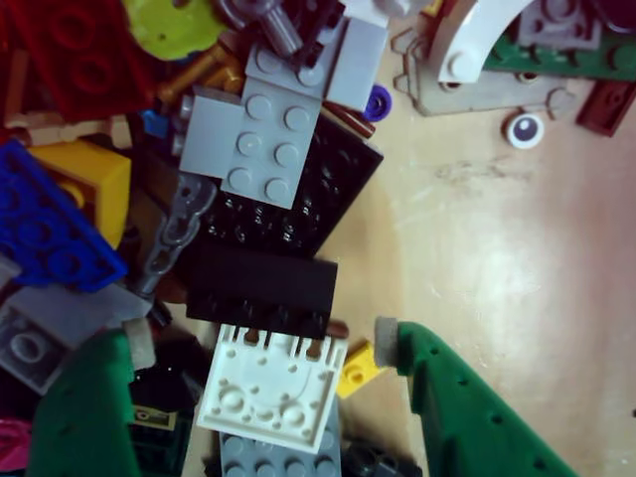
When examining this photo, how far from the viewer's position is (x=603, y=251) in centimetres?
15.4

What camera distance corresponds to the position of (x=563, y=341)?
6.70 inches

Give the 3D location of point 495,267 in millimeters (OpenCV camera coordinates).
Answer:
(81, 11, 157)

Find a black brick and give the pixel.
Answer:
[262,289]

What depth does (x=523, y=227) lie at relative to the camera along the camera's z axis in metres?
0.15

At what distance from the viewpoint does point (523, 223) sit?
0.15 meters

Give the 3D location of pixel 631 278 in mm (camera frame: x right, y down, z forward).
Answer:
(146, 16, 158)

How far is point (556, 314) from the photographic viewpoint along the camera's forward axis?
0.17 m

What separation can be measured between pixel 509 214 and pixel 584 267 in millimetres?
47

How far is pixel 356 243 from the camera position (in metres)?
0.15

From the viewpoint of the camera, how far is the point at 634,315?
6.48 inches

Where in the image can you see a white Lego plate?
(273,383)

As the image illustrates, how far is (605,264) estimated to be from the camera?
0.512 feet
